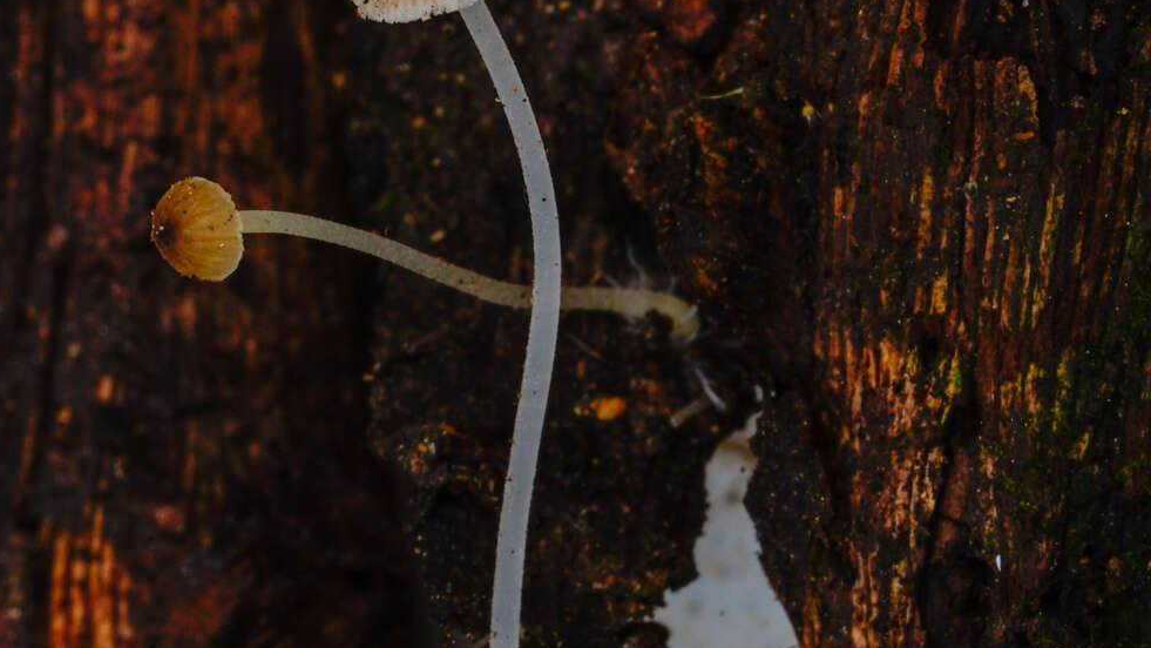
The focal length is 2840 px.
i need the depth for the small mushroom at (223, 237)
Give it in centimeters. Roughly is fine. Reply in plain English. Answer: Measured from the camera, the small mushroom at (223, 237) is 12 cm away.
